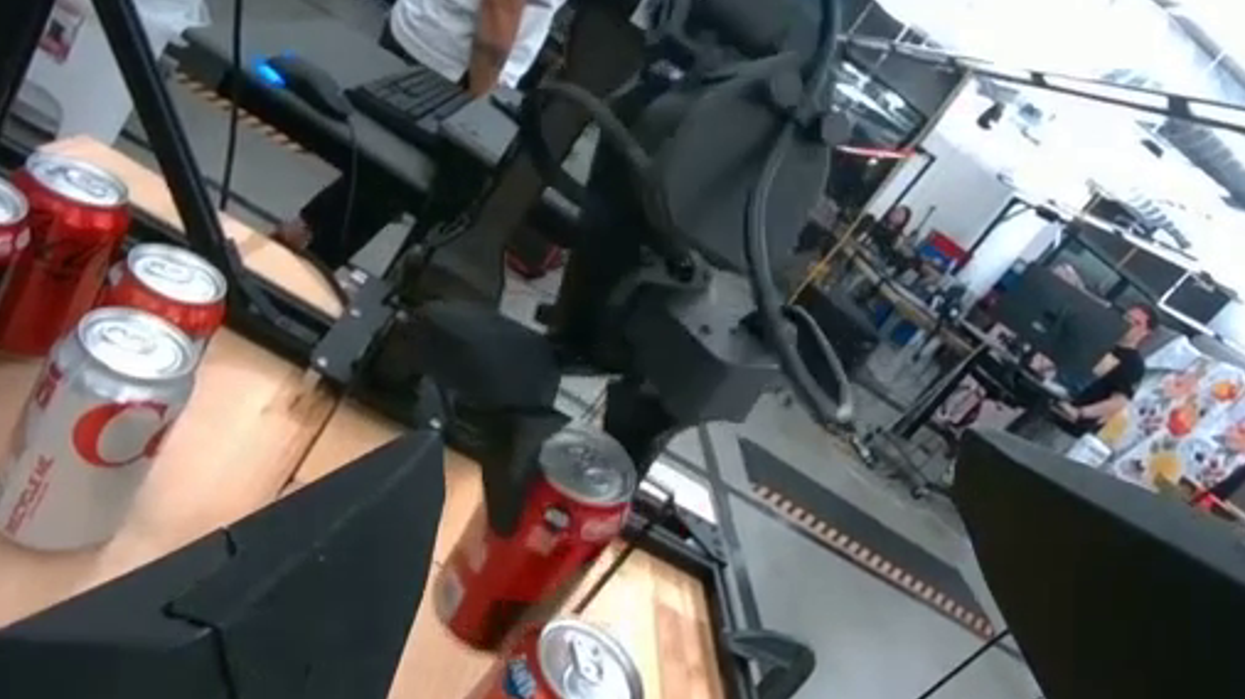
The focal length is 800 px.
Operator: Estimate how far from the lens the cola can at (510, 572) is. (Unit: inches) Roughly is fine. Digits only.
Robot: 15
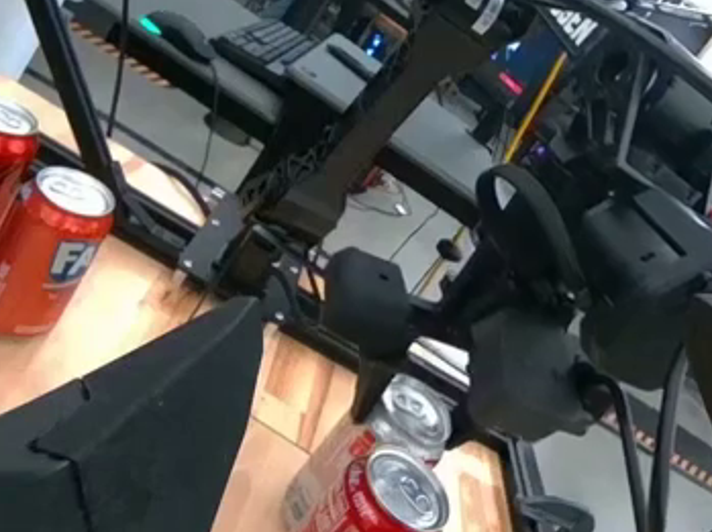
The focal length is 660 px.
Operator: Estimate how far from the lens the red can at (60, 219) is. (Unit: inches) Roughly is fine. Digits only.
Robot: 18
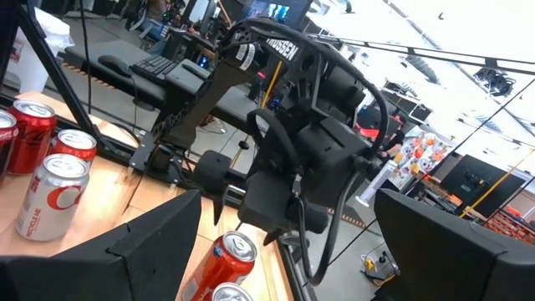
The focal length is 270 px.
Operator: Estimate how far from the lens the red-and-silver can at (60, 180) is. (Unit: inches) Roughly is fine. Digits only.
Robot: 14
